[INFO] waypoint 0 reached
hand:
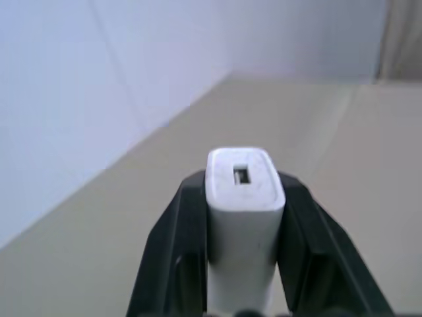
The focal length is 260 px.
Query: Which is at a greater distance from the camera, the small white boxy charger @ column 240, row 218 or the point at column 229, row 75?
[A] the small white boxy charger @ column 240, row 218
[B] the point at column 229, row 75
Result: B
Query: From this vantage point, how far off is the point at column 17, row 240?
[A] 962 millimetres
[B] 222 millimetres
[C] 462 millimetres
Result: C
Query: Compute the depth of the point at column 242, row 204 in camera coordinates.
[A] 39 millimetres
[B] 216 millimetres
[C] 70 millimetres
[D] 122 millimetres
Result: C
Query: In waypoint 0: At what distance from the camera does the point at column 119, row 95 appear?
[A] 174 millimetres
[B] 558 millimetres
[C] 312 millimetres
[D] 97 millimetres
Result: B
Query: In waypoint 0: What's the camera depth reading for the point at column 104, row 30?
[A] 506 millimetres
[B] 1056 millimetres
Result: A
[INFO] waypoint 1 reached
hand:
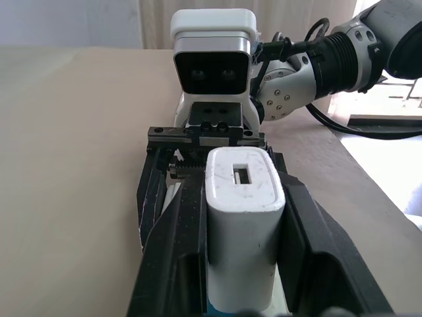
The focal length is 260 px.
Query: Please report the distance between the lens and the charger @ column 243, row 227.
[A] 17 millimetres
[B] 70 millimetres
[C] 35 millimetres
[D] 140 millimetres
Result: B
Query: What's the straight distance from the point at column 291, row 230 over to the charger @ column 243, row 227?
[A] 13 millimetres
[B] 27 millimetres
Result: A
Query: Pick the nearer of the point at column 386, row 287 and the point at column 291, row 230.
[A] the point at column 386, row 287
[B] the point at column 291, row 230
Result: B
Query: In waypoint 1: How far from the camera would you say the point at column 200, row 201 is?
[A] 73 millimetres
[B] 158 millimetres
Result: A
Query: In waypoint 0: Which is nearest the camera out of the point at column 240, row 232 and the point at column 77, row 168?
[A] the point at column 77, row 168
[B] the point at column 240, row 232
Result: B
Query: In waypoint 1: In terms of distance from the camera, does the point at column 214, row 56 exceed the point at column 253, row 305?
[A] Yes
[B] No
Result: A
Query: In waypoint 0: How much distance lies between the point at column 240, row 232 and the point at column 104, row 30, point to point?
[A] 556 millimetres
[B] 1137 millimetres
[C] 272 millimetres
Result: A
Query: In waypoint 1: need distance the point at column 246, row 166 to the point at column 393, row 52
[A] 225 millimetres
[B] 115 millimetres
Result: A
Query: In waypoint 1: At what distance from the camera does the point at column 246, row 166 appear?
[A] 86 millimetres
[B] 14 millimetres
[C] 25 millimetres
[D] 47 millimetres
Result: A
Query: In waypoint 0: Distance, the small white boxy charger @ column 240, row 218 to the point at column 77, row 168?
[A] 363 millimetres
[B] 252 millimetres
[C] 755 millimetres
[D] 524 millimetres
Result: D
